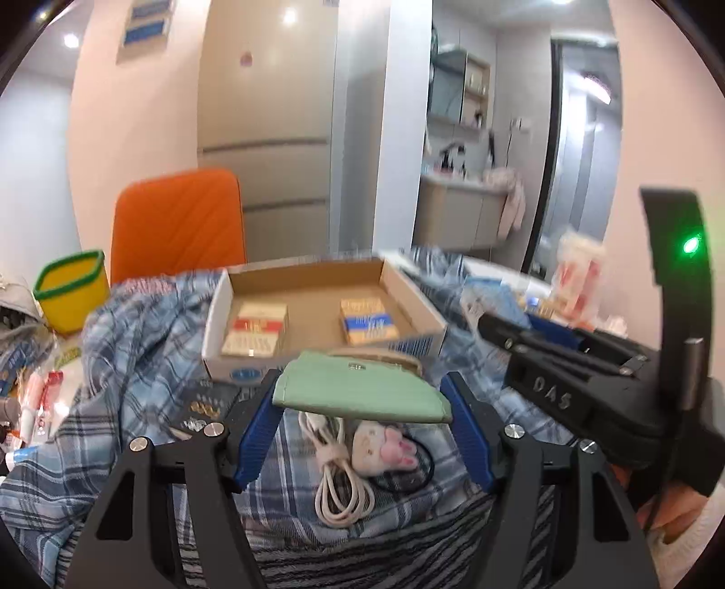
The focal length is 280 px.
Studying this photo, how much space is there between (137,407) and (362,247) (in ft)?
4.414

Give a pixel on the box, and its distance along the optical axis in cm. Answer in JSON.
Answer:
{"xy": [316, 295], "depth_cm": 39.2}

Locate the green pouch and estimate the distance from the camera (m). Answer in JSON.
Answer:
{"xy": [357, 392], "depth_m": 0.104}

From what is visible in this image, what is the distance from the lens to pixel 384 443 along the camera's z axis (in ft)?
0.590

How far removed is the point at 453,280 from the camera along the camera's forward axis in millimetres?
436

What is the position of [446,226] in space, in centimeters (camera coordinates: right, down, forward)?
(47.8, -42.6, 148.2)

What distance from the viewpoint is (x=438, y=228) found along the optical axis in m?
1.467

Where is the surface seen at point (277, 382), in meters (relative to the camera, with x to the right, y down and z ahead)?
(-0.033, 0.031, 0.103)

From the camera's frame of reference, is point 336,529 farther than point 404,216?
No

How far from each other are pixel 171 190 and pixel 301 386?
1.926 ft

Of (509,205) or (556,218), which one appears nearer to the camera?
(509,205)

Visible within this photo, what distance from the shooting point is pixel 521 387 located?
0.342 feet

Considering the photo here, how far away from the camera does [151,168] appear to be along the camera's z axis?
1.031 meters

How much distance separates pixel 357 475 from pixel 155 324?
298 millimetres

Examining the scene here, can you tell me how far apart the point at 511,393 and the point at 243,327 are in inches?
11.53

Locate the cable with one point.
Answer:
(337, 480)

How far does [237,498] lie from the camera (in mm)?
137

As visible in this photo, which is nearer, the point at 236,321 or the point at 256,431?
the point at 256,431

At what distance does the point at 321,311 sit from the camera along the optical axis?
35.9 cm

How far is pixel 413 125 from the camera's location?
3.629 feet
